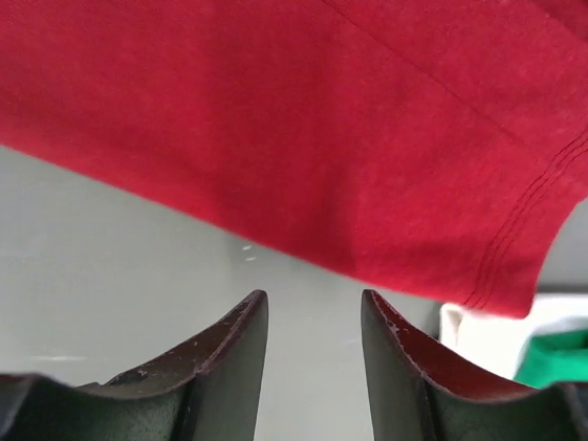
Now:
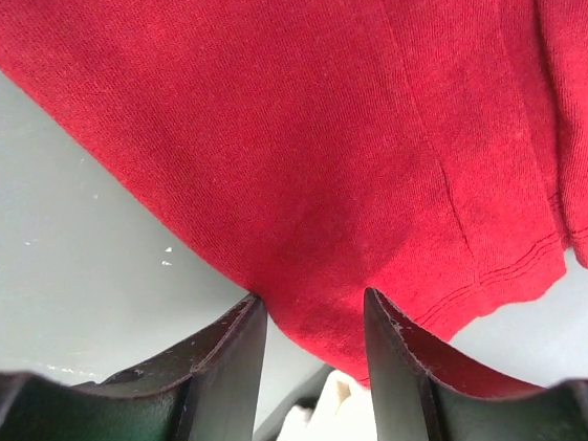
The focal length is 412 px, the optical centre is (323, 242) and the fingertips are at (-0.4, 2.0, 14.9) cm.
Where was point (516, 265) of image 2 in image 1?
out of view
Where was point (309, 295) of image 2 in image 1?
[376, 244]
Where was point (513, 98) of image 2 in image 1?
out of view
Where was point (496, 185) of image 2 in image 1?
[512, 62]
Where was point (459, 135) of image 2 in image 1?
[435, 38]
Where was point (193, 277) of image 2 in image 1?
[275, 262]
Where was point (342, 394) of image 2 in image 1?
[456, 320]
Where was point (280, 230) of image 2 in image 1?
[313, 201]
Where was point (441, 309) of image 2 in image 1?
[525, 209]
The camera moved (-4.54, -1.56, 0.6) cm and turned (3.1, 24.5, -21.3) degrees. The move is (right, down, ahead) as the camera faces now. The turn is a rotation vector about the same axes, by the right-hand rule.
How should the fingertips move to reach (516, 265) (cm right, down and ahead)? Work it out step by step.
Same point in image 1: out of view, so can't triangulate
Depth: about 16.5 cm
Right of the camera = (x - centre x) * depth / focal length = (516 - 323) * 16.5 / 412 = 7.7 cm
Down from the camera = (y - centre y) * depth / focal length = (265 - 242) * 16.5 / 412 = 0.9 cm
Offset = (right, down, depth) - fingertips = (7.7, 0.9, 16.5) - (-0.4, 2.0, 14.9) = (8.1, -1.1, 1.6) cm
Would closing now pinch that exact spot? no
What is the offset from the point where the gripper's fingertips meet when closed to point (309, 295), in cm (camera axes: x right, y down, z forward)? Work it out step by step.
Same point in image 1: (376, 244)
Lens distortion: small
With the camera's turn undone = (376, 244) rotated by (-3.1, -24.5, 21.3) degrees = (191, 253)
Parallax in x = 191 - 309 = -118 px
Pixels from centre = 191 - 323 = -132 px
Depth = (focal length * move right - pixels from centre * move ahead) / parallax = (412 * (-4.54) - (-132) * 0.6) / (-118) = (-1870.48 - (-79.2)) / (-118) = -1791.28 / (-118) = 15.2 cm
Right of the camera = (x - centre x) * depth / focal length = (309 - 323) * 15.2 / 412 = -0.5 cm
Down from the camera = (y - centre y) * depth / focal length = (295 - 242) * 15.2 / 412 = 2.0 cm
Offset = (right, down, depth) - fingertips = (-0.5, 2.0, 15.2) - (-0.4, 2.0, 14.9) = (-0.1, 0.0, 0.3) cm
Would closing now pinch that exact spot? yes
